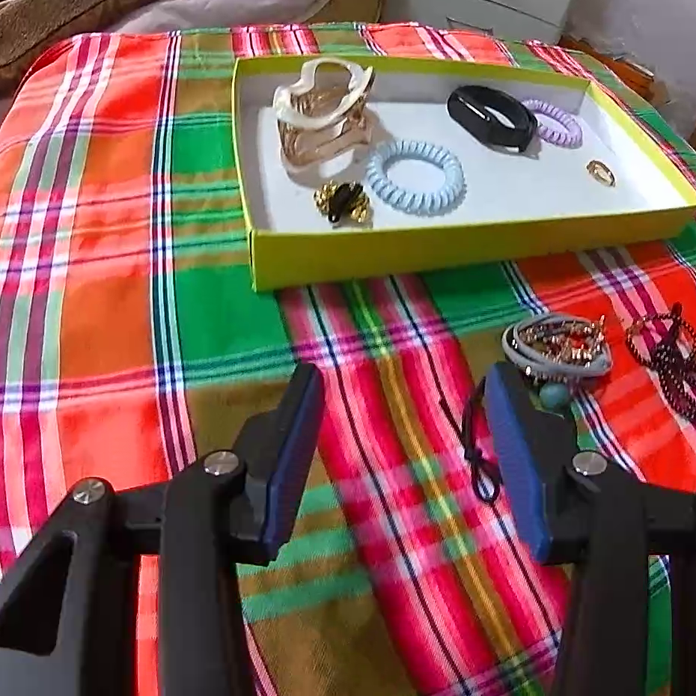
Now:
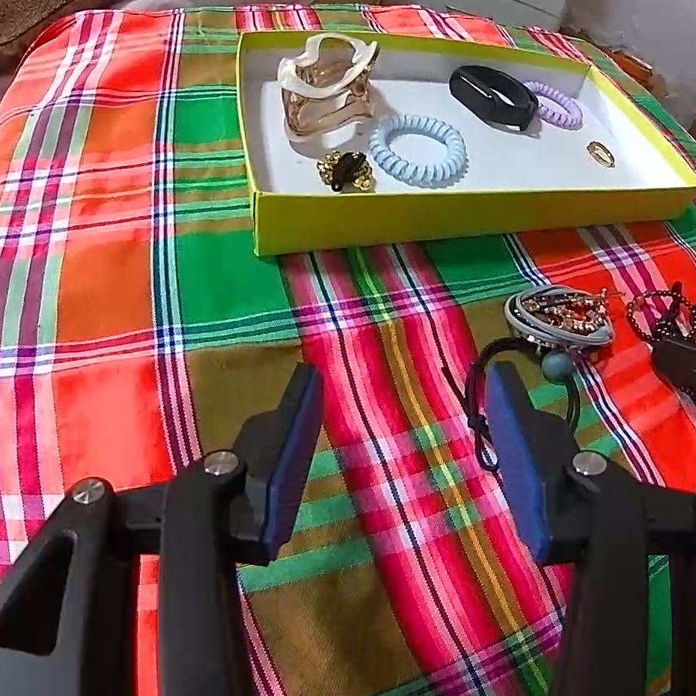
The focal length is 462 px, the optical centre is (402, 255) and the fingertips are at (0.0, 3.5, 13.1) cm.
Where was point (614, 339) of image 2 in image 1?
[612, 367]
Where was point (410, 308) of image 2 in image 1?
[407, 342]
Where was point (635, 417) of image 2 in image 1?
[632, 443]
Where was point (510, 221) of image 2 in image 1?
[509, 248]
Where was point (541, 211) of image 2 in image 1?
[540, 237]
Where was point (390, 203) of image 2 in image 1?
[386, 237]
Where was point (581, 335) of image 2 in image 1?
[578, 366]
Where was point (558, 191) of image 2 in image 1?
[557, 218]
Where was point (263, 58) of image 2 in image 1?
[260, 83]
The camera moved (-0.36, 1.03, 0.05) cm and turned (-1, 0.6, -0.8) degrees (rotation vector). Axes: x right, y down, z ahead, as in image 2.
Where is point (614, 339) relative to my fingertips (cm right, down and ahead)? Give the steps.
Match in image 1: (612, 367)
Lens distortion: too large to triangulate
Depth: about 20.2 cm
Right of the camera: about 10.2 cm
Down from the camera: about 4.0 cm
Offset = (right, down, depth) - fingertips = (10.2, 4.0, 20.2) - (0.0, 3.5, 13.1) = (10.2, 0.5, 7.1) cm
If I closed now, would that point be between the fingertips? no
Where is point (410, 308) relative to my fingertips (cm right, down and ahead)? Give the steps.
Match in image 1: (407, 342)
Lens distortion: small
With the camera's turn undone = (407, 342) rotated by (1, -0.6, 0.8) degrees = (401, 334)
Disparity in y = 334 - 308 = 26 px
Pixels from centre = 334 - 255 = 79 px
Depth = (focal length * move down - pixels from centre * move ahead) / disparity = (462 * 1.03 - 79 * 0.05) / 26 = (475.86 - 3.95) / 26 = 471.91 / 26 = 18.2 cm
Right of the camera = (x - centre x) * depth / focal length = (410 - 402) * 18.2 / 462 = 0.3 cm
Down from the camera = (y - centre y) * depth / focal length = (308 - 255) * 18.2 / 462 = 2.1 cm
Offset = (right, down, depth) - fingertips = (0.3, 2.1, 18.2) - (0.0, 3.5, 13.1) = (0.3, -1.4, 5.1) cm
If I closed now, would that point be between the fingertips? no
